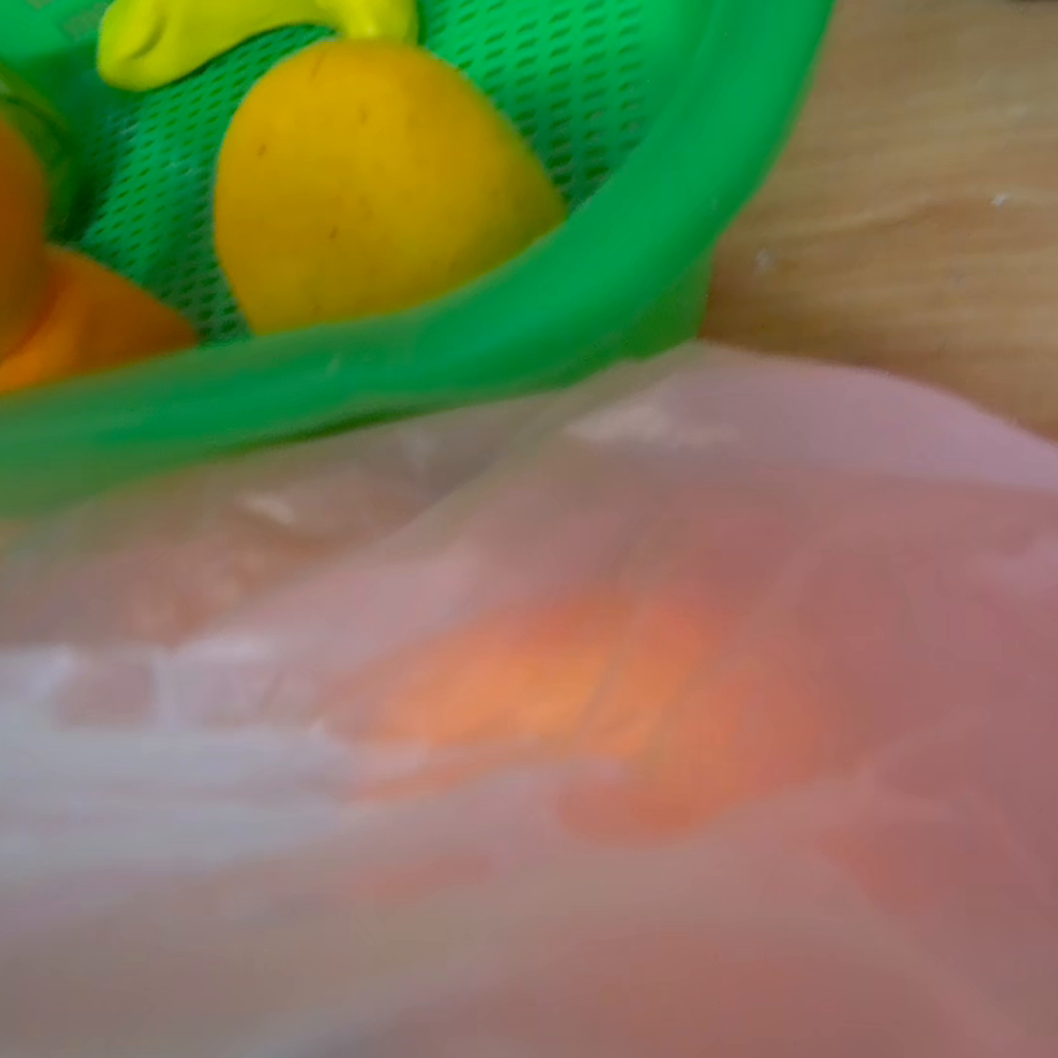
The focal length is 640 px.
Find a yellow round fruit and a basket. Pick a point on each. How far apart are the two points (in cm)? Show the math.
Yellow round fruit: pixel (385, 188), depth ≈ 12.3 cm
Basket: pixel (652, 149), depth ≈ 8.0 cm
Gap across the image ≈ 5.2 cm
Depth gap = 12.3 − 8.0 = 4.3 cm
Total distance = √(gap across the image² + depth gap²) = √(5.2² + 4.3²) = 6.7 cm
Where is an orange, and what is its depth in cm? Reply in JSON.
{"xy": [106, 323], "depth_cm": 19.4}
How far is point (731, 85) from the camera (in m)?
0.08
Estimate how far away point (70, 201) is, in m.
0.27
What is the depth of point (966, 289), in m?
0.16
